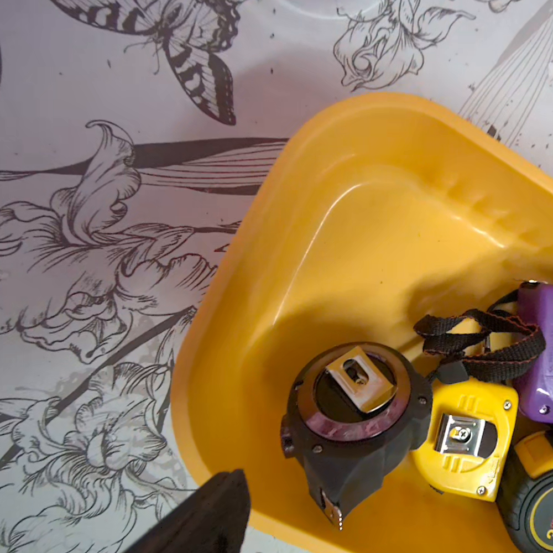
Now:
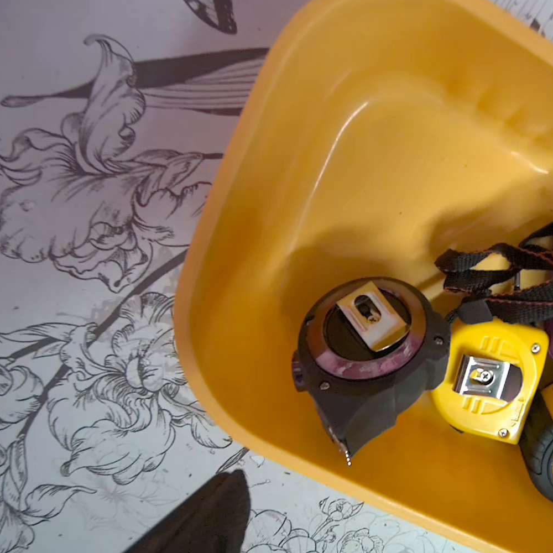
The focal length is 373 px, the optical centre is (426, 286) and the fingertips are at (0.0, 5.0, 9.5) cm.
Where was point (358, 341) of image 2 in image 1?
[348, 403]
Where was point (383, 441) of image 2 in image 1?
[368, 505]
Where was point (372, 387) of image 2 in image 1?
[364, 448]
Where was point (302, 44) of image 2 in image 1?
[312, 142]
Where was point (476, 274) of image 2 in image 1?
[453, 337]
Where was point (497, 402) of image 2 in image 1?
[474, 460]
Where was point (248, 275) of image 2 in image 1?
[236, 343]
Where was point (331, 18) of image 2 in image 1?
[336, 124]
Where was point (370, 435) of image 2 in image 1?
[359, 498]
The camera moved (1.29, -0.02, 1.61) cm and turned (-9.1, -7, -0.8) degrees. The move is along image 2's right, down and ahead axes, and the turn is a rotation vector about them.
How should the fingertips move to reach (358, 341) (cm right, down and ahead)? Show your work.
In image 1: (348, 403)
Lens distortion: small
With the camera's turn undone = (348, 403) rotated by (9.1, 7, 0.8) degrees = (395, 338)
Disparity in x = 395 - 358 = 37 px
Pixels from centre = 395 - 426 = -31 px
Depth = (focal length * move right - pixels from centre * move ahead) / disparity = (373 * 1.29 - (-31) * 1.61) / 37 = (481.17 - (-49.91)) / 37 = 531.08 / 37 = 14.4 cm
Right of the camera = (x - centre x) * depth / focal length = (358 - 426) * 14.4 / 373 = -2.6 cm
Down from the camera = (y - centre y) * depth / focal length = (341 - 286) * 14.4 / 373 = 2.1 cm
Offset = (right, down, depth) - fingertips = (-2.6, 2.1, 14.4) - (0.0, 5.0, 9.5) = (-2.6, -2.9, 4.9) cm
Would the fingertips close on that exact spot? no
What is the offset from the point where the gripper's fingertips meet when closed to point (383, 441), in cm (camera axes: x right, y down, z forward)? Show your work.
In image 1: (368, 505)
Lens distortion: small
With the camera's turn undone = (368, 505) rotated by (9.1, 7, 0.8) degrees = (414, 429)
Disparity in x = 414 - 383 = 31 px
Pixels from centre = 414 - 426 = -12 px
Depth = (focal length * move right - pixels from centre * move ahead) / disparity = (373 * 1.29 - (-12) * 1.61) / 31 = (481.17 - (-19.32)) / 31 = 500.49 / 31 = 16.1 cm
Right of the camera: about -1.8 cm
Down from the camera: about 6.3 cm
Offset = (right, down, depth) - fingertips = (-1.8, 6.3, 16.1) - (0.0, 5.0, 9.5) = (-1.8, 1.3, 6.6) cm
Would the fingertips close on that exact spot? no
